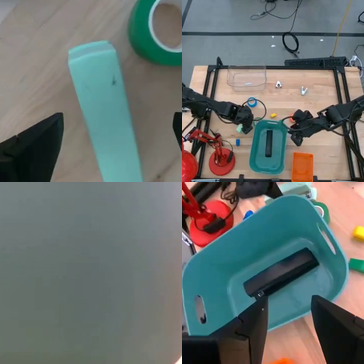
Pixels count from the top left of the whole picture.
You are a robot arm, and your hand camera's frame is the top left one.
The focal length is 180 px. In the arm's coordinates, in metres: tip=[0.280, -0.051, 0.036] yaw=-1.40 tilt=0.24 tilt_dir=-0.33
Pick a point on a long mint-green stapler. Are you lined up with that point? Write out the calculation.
Long mint-green stapler: at (102, 113)
Spot straight below the gripper: (117, 118)
Offset right in the image: about -0.010 m
Offset up in the image: about 0.006 m
Image right, in the arm's axes = (cos(yaw), sin(yaw)) = (cos(-1.40), sin(-1.40)) = (0.170, -0.985)
Image up, in the arm's axes = (-sin(yaw), cos(yaw)) = (0.985, 0.170)
Move = offset right * image right + offset up * image up = -0.010 * (0.170, -0.985) + 0.006 * (0.985, 0.170) = (0.004, 0.011) m
New position = tip + move = (0.280, -0.051) + (0.004, 0.011) = (0.284, -0.040) m
Length of the move = sqrt(0.004^2 + 0.011^2) = 0.012 m
Lined up (within 0.02 m)? 0.012 < 0.02, so yes
